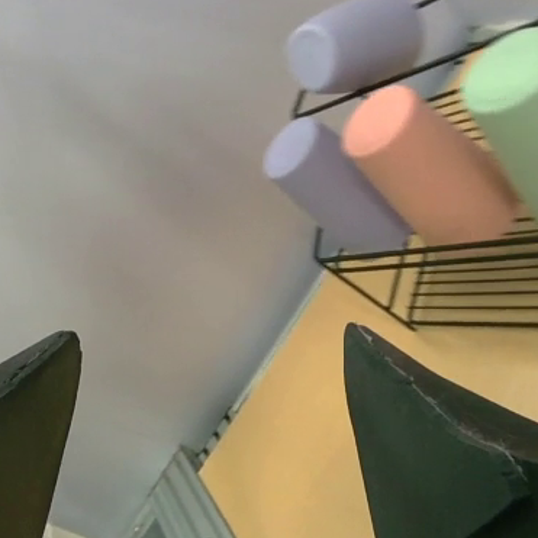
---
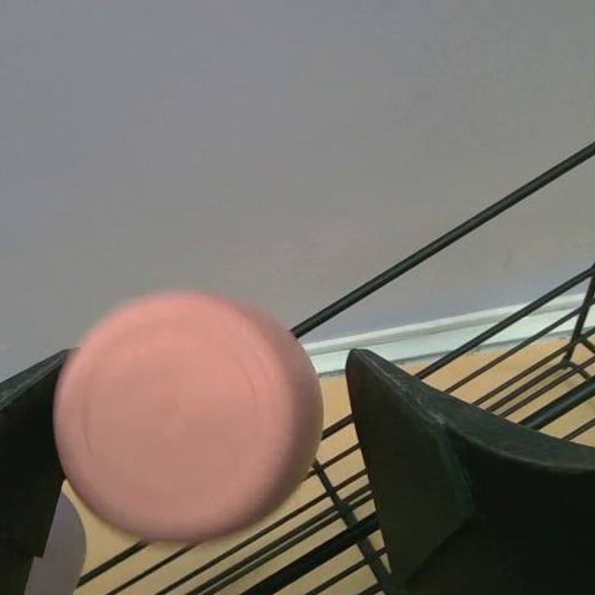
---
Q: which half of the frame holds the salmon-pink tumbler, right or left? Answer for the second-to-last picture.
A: Right
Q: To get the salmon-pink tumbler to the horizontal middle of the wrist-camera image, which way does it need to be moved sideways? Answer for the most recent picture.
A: Right
